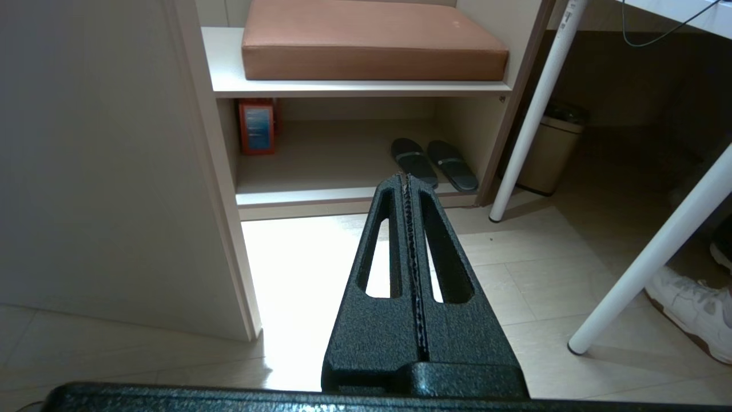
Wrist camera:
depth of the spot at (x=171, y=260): 67.2 cm
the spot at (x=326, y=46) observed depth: 88.5 cm
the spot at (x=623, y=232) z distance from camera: 120.0 cm
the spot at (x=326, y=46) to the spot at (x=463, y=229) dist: 67.8 cm
